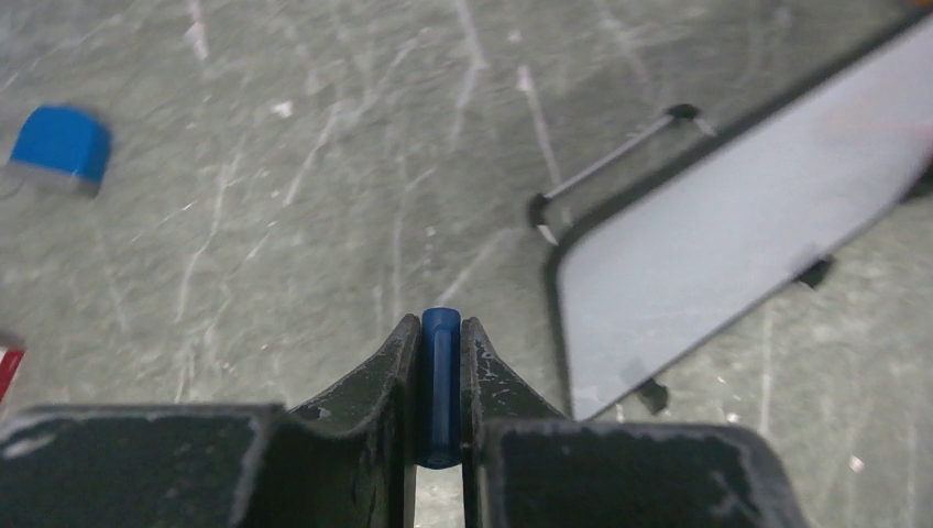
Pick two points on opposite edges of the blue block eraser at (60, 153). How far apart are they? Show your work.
True size ≈ 5.3 cm
Opposite edges: (52, 186), (72, 106)
Size in pixels = √((72 − 52)² + (186 − 106)²) = 82 px
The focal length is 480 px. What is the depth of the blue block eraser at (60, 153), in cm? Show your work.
Depth = focal length × true size ÷ size in pixels = 480 × 5.3 ÷ 82 = 31.0 cm
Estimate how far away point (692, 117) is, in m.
0.372
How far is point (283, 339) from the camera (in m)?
0.320
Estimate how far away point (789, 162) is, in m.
0.192
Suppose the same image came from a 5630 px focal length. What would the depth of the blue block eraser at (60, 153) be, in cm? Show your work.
Depth = focal length × true size ÷ size in pixels = 5630 × 5.3 ÷ 82 = 363.9 cm
